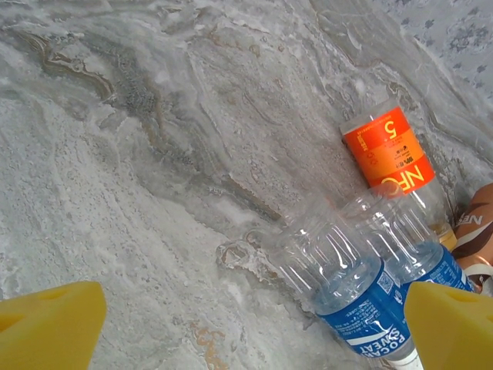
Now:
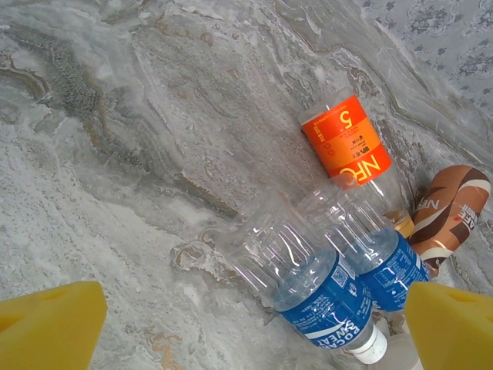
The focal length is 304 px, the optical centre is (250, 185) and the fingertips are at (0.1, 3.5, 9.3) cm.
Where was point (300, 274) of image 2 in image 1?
[345, 278]
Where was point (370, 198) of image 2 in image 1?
[412, 209]
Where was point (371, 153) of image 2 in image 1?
[415, 163]
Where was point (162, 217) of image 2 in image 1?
[210, 215]
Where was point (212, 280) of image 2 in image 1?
[254, 280]
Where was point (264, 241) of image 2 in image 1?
[312, 242]
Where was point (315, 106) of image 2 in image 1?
[357, 117]
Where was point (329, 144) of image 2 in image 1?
[372, 153]
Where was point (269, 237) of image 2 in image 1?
[315, 240]
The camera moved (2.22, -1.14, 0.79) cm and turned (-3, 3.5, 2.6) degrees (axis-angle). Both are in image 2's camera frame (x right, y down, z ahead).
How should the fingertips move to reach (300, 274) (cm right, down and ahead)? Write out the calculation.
Match in image 1: (345, 278)
Lens distortion: small
Without the rotation = (345, 278) rotated by (3, -3.5, -2.6) degrees = (327, 256)
Parallax in x = 327 − 300 = 27 px
Pixels from centre = 327 − 250 = 77 px
Depth = (focal length × move right − pixels from centre × move ahead) ÷ parallax = (304 × 2.22 − 77 × 0.79) ÷ 27 = (674.88 − 60.83) ÷ 27 = 614.05 ÷ 27 = 22.7 cm
Right of the camera = (x − centre x) × depth ÷ focal length = (300 − 250) × 22.7 ÷ 304 = 3.7 cm
Down from the camera = (y − centre y) × depth ÷ focal length = (274 − 185) × 22.7 ÷ 304 = 6.6 cm
From the fingertips = (right, down, depth) − fingertips = (3.7, 6.6, 22.7) − (0.1, 3.5, 9.3) = (3.6, 3.1, 13.4) cm
Would closing now pinch that exact spot? no
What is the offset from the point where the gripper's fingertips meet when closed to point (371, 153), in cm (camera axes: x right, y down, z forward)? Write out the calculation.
Match in image 1: (415, 163)
Lens distortion: small
Without the rotation = (415, 163) rotated by (3, -3.5, -2.6) degrees = (391, 141)
Parallax in x = 391 − 371 = 20 px
Pixels from centre = 391 − 250 = 141 px
Depth = (focal length × move right − pixels from centre × move ahead) ÷ parallax = (304 × 2.22 − 141 × 0.79) ÷ 20 = (674.88 − 111.39) ÷ 20 = 563.49 ÷ 20 = 28.2 cm
Right of the camera ≈ 11.4 cm
Down from the camera ≈ -3.0 cm
From the fingertips = (right, down, depth) − fingertips = (11.4, -3.0, 28.2) − (0.1, 3.5, 9.3) = (11.3, -6.5, 18.9) cm
Would closing now pinch that exact spot? no
